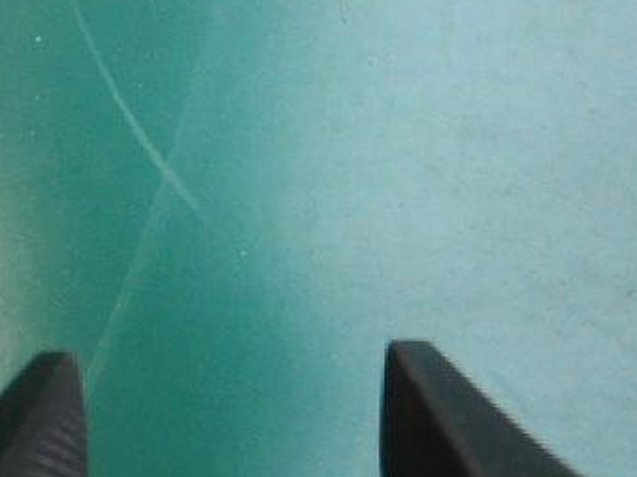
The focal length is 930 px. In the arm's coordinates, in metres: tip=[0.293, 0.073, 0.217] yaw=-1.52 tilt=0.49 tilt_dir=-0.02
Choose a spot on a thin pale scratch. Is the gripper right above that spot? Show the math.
Thin pale scratch: at (170, 178)
Spot straight below the gripper: (212, 344)
Error right in the image ≈ -0.011 m
Error up in the image ≈ 0.049 m
Image right, in the arm's axes = (cos(yaw), sin(yaw)) = (cos(-1.52), sin(-1.52)) = (0.051, -0.999)
Image up, in the arm's axes = (-sin(yaw), cos(yaw)) = (0.999, 0.051)
Move = error right * image right + error up * image up = -0.011 * (0.051, -0.999) + 0.049 * (0.999, 0.051) = (0.048, 0.013) m
Goal = tip + move = (0.293, 0.073) + (0.048, 0.013) = (0.341, 0.086) m
Length of the move = sqrt(0.048^2 + 0.013^2) = 0.050 m
Lined up (within 0.02 m)? 0.050 >= 0.02, so no
